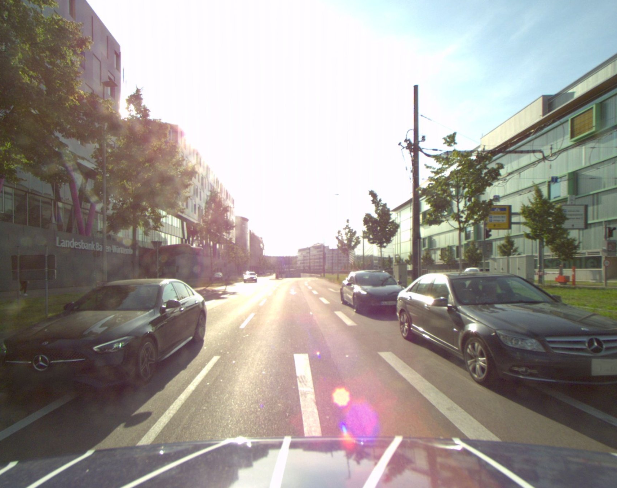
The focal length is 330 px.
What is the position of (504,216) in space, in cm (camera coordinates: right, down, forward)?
(1832, -238, 3250)

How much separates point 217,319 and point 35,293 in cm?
1864

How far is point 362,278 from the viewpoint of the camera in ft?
41.3

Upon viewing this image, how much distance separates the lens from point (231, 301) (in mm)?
17485

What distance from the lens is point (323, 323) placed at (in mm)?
10018

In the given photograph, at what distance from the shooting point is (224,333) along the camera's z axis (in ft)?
28.0

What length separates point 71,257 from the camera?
1116 inches

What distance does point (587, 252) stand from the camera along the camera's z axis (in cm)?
4412

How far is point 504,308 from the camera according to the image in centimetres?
572

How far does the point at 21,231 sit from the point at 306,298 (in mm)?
21924

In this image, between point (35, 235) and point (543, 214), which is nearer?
point (543, 214)

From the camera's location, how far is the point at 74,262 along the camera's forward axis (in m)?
28.8

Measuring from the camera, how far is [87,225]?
31657mm

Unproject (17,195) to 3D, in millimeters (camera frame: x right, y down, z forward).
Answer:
(-22864, -3745, 24784)

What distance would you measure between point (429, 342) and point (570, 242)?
45.5 m

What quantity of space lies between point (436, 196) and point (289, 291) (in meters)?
14.9

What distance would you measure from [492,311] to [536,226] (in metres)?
21.0

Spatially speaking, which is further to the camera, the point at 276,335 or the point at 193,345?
the point at 276,335

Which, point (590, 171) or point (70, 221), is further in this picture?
point (590, 171)

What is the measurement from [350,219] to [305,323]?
25598 mm

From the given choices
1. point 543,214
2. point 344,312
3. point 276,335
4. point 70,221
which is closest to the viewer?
point 276,335

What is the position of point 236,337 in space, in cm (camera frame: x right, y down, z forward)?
(-186, 240, 810)

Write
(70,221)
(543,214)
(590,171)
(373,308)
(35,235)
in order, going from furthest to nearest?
(590,171) → (70,221) → (35,235) → (543,214) → (373,308)
